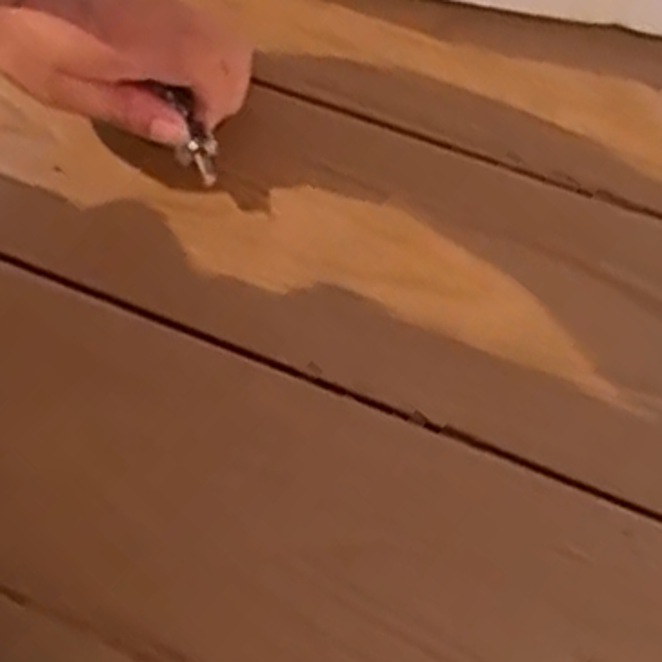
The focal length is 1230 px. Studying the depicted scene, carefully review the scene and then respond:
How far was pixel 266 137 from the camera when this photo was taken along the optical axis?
2.094 ft

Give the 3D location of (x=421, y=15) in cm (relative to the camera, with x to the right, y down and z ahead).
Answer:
(5.0, -17.4, 66.3)

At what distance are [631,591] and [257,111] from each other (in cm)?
30.2

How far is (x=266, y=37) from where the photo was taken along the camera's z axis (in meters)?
0.66

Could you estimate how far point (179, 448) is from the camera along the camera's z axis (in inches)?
23.07

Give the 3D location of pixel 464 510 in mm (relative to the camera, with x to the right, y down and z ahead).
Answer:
(61, 80, 567)

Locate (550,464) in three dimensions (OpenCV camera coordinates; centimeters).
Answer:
(10.1, 6.0, 57.0)

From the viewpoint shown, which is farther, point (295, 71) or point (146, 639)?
point (295, 71)

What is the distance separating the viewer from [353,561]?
565 mm

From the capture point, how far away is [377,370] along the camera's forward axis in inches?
23.11

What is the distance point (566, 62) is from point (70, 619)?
0.37 metres

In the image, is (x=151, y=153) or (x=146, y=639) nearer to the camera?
(x=146, y=639)

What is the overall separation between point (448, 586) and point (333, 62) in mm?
278

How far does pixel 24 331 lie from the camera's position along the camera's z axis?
0.61 meters

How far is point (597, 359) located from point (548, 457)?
0.175 ft

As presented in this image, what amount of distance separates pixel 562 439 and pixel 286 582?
0.14 metres

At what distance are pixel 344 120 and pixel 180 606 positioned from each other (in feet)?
0.84

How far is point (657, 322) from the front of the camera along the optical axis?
589 millimetres

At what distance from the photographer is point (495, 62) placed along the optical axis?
64.8cm

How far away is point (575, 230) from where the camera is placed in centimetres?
60.9
